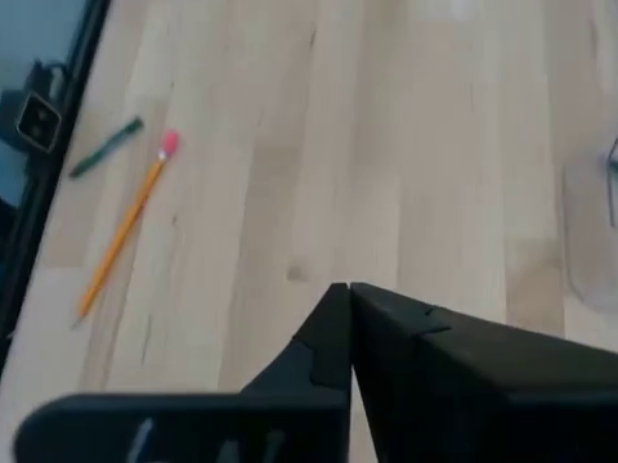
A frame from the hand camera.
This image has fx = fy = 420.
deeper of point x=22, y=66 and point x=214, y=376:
Point x=22, y=66.
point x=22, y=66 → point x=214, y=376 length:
155.7 centimetres.
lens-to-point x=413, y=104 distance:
41.3 centimetres.
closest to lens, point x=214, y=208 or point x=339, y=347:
Point x=339, y=347.
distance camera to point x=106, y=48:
45.2 centimetres.
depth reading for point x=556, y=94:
40.9 centimetres.
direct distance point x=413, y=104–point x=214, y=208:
21.9 centimetres.
